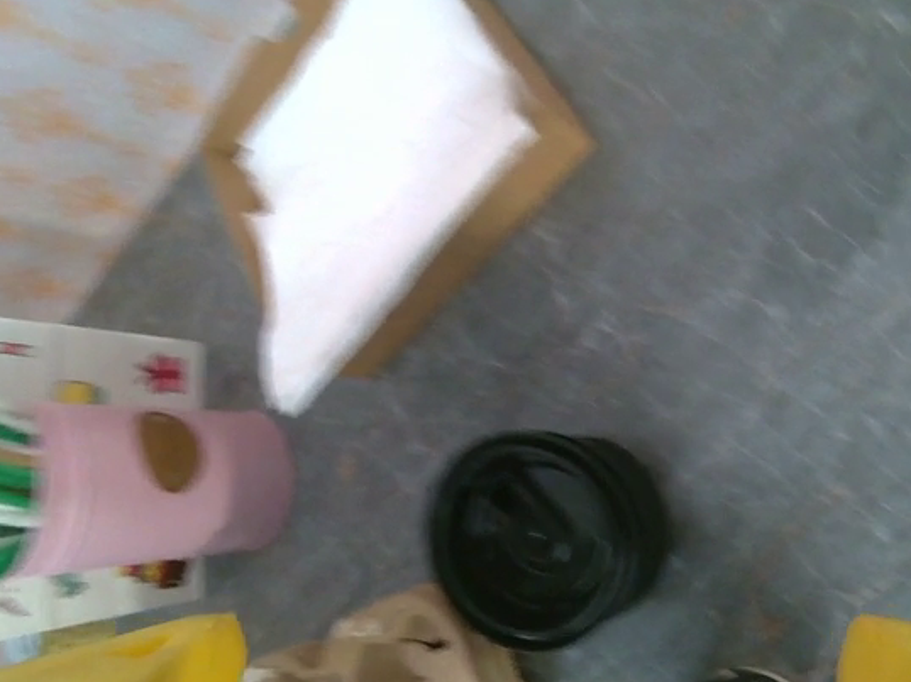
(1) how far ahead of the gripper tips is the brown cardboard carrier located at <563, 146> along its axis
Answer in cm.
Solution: 29.5 cm
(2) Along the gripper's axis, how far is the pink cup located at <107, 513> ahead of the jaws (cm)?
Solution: 24.2 cm
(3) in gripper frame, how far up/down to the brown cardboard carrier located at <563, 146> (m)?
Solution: up: 0.041 m
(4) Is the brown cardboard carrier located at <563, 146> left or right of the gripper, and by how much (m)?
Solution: right: 0.010 m
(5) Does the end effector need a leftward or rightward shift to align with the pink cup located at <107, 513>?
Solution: left
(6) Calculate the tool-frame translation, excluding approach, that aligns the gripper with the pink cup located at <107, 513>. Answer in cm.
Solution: left: 25.0 cm, down: 15.2 cm
